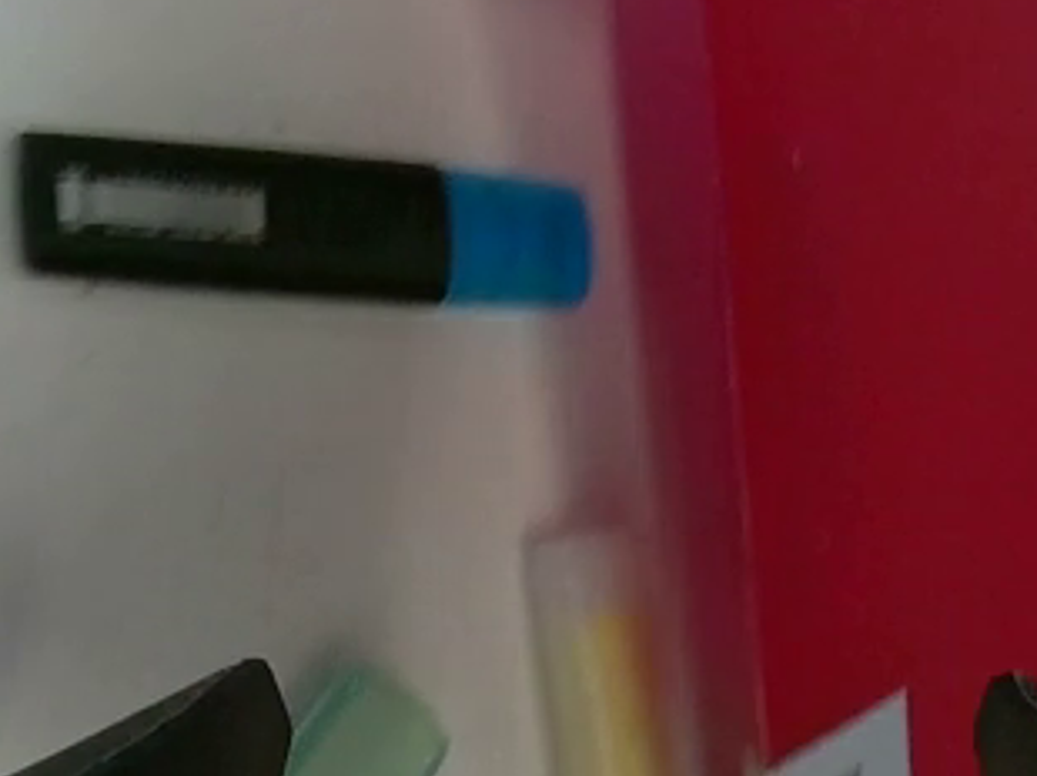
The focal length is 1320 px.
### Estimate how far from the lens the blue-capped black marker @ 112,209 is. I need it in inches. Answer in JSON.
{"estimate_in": 8.4}

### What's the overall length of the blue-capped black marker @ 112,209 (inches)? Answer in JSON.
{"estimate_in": 4.1}

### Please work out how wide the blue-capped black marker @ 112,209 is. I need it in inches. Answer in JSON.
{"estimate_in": 1.0}

